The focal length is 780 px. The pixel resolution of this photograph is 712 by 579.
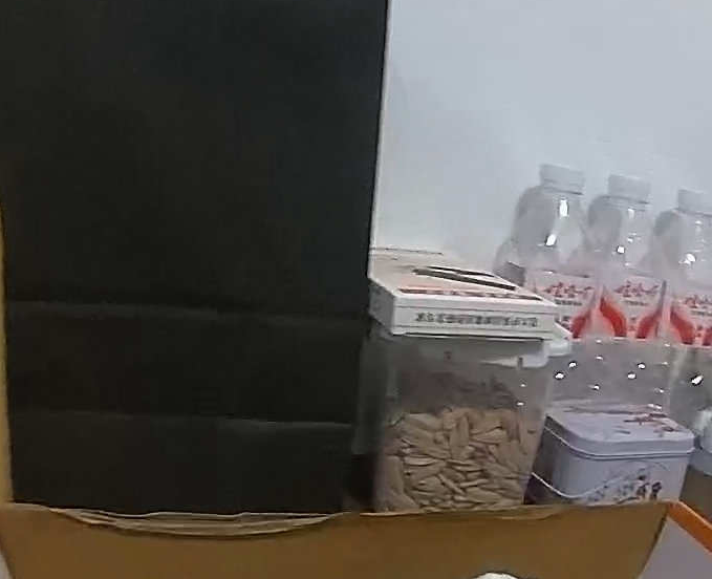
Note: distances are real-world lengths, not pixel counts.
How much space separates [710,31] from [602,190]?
0.583 feet

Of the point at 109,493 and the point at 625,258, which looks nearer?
the point at 109,493

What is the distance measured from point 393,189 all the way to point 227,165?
0.566ft

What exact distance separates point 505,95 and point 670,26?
0.17 metres

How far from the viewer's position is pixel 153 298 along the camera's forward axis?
0.42m

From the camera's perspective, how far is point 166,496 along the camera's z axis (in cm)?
43.0

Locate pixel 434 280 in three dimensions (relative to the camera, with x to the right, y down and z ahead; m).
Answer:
(0.045, -0.006, 0.446)

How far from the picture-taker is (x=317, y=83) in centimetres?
40.9

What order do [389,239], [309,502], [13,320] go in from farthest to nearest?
[389,239] > [309,502] > [13,320]

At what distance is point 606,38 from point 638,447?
308 mm

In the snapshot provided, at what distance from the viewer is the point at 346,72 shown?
40.9 centimetres

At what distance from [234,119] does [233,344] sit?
0.12 meters

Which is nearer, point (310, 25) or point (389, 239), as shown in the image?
point (310, 25)

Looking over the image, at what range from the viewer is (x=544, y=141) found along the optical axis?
574 mm

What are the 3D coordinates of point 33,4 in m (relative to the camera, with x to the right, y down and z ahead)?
(-0.168, -0.160, 0.380)

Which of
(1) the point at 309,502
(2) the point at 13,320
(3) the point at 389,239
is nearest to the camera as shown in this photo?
(2) the point at 13,320

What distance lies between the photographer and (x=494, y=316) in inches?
16.25

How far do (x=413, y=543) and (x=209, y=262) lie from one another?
187 mm

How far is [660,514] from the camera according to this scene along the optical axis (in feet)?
1.17

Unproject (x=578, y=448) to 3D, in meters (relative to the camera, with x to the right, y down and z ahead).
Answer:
(0.143, 0.097, 0.477)

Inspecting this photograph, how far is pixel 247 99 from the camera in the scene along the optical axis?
40.8cm

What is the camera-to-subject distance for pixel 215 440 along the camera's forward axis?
43.1cm

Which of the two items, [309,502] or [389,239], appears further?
[389,239]
